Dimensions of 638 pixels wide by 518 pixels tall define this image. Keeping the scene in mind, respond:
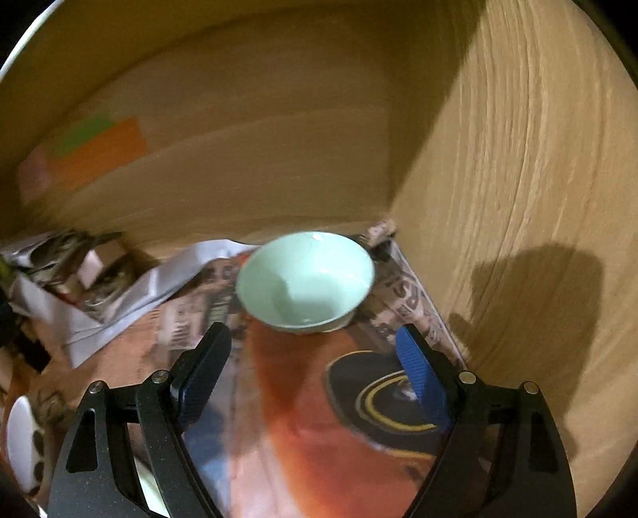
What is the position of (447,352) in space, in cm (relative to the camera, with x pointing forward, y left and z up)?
(20.7, -13.6, -8.8)

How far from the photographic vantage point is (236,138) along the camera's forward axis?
0.884 ft

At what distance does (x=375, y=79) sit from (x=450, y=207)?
18.8cm

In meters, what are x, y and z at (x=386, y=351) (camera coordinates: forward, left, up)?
(0.223, -0.074, -0.085)

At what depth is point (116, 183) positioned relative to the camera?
272 mm

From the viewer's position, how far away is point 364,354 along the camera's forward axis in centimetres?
22.4

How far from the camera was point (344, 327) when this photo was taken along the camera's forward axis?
0.26m

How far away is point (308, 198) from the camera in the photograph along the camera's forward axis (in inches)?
13.05

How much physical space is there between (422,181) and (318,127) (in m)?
0.14

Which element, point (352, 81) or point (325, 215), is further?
point (325, 215)

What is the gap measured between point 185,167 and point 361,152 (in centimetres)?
23.6

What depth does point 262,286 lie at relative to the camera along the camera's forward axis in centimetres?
27.7

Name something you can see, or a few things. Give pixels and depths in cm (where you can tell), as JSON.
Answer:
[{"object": "small pale green ceramic bowl", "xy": [305, 281], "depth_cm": 31.0}, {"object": "wooden side wall", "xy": [518, 199]}]

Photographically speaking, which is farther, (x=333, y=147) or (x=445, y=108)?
(x=333, y=147)

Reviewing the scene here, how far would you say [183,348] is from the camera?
25.1 centimetres

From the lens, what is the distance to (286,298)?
290 mm

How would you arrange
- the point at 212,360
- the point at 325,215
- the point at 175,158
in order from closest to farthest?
the point at 212,360
the point at 175,158
the point at 325,215

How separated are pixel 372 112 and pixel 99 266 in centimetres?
44.1
